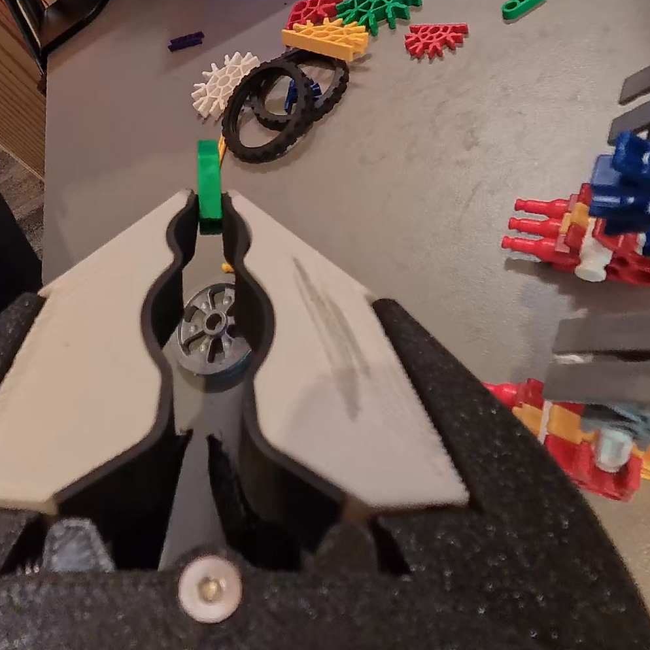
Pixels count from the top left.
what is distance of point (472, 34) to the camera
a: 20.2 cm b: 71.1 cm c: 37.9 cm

a

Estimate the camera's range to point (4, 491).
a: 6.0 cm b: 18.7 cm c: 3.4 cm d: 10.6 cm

a

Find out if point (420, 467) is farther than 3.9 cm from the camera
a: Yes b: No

a

